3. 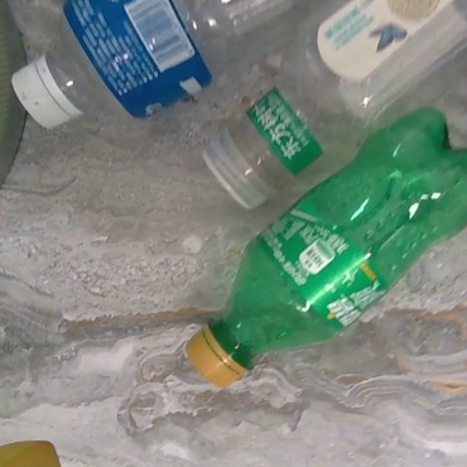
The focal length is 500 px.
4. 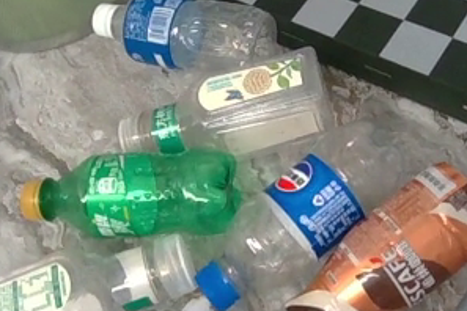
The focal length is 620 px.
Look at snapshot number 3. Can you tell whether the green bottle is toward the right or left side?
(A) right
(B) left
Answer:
(A)
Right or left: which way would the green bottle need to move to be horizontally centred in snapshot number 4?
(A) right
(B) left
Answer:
(A)
